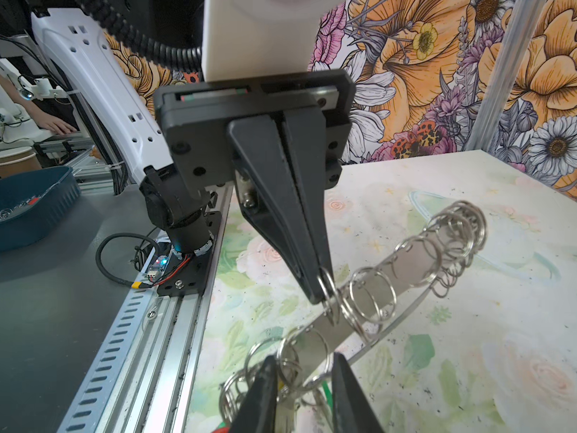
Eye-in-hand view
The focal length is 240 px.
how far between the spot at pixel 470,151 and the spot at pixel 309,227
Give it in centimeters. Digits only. 79
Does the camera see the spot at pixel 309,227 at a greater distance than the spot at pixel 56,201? No
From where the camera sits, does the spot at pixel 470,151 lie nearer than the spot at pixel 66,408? No
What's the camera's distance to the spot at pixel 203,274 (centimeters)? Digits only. 39
